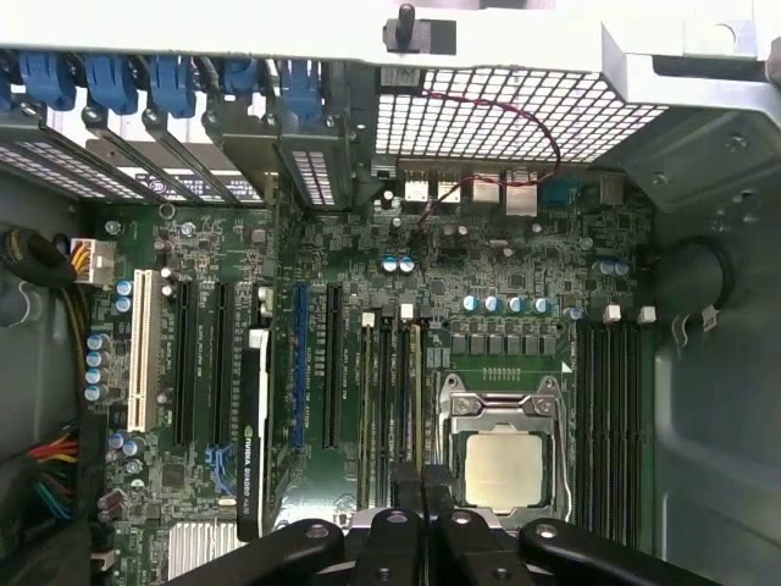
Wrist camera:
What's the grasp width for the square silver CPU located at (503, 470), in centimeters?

4.4

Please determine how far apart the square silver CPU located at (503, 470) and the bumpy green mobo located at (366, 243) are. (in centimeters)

14.8

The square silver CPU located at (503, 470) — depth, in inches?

10.5

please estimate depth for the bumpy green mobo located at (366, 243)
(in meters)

0.276

